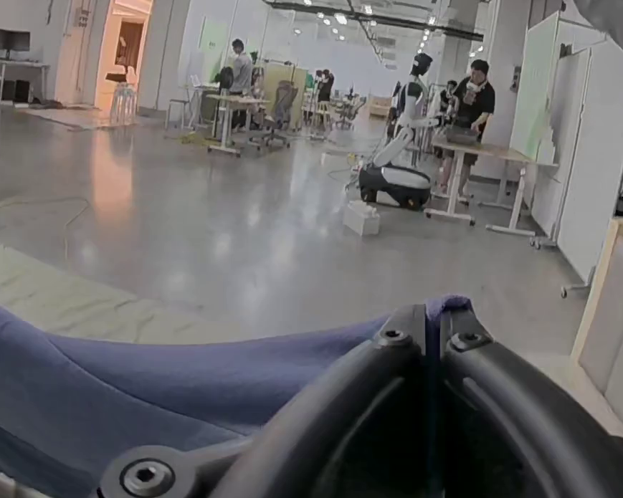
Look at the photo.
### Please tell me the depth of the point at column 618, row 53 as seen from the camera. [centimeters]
The depth is 191.0 centimeters.

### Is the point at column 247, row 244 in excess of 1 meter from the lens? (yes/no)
Yes.

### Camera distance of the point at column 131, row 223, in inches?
Roughly 110.4 inches.

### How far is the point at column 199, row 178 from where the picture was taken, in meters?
I'd estimate 4.168 meters.

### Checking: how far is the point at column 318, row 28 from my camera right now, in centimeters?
The point at column 318, row 28 sits about 636.5 centimeters away.

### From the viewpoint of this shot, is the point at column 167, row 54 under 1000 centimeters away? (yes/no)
Yes.

